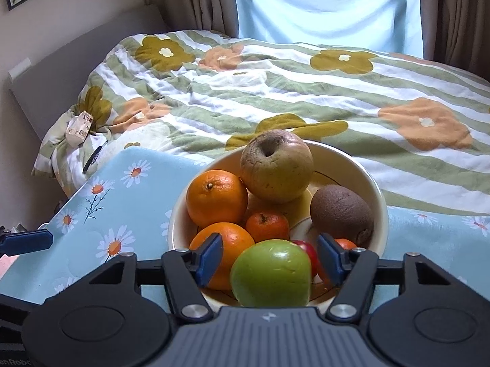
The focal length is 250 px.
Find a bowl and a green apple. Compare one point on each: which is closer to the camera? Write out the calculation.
Bowl: pixel (335, 166), depth ≈ 26.0 cm
Green apple: pixel (271, 274), depth ≈ 13.3 cm
Compare the depths: 13.3 < 26.0
Closer: green apple
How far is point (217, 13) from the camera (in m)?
1.302
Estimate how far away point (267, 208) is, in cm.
24.1
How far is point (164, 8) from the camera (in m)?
1.283
